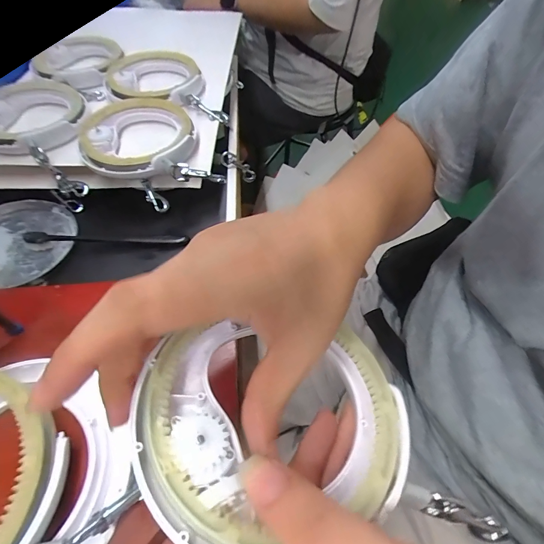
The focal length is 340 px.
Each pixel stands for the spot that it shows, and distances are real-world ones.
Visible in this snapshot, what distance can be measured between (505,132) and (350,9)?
603 mm

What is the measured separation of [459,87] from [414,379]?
0.26 meters

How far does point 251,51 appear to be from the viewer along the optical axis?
2.998 ft

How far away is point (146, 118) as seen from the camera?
429 mm

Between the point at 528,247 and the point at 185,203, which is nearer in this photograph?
the point at 528,247

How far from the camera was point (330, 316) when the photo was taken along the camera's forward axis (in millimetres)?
170

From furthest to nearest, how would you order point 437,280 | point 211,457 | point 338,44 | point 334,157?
point 334,157, point 338,44, point 437,280, point 211,457

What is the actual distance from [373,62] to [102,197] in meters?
0.86

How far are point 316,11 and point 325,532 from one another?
0.78m

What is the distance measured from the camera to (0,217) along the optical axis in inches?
15.75

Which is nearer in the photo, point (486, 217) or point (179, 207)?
point (486, 217)

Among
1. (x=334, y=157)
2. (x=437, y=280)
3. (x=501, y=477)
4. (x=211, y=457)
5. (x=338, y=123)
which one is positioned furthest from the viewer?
(x=338, y=123)

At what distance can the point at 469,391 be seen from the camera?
29.7cm

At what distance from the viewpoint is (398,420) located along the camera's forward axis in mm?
172

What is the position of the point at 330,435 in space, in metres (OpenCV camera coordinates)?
(0.031, 0.086, 0.181)

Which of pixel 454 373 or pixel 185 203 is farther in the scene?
pixel 185 203

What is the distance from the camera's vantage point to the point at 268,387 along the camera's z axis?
0.16 metres

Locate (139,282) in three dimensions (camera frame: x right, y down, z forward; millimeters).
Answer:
(-51, 4, 131)

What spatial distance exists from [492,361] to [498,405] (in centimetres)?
3.5

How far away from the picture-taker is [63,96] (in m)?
0.43

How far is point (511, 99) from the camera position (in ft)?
0.75

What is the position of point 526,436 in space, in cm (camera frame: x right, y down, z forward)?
(19.6, 12.7, 26.5)

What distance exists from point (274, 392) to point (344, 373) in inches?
2.16
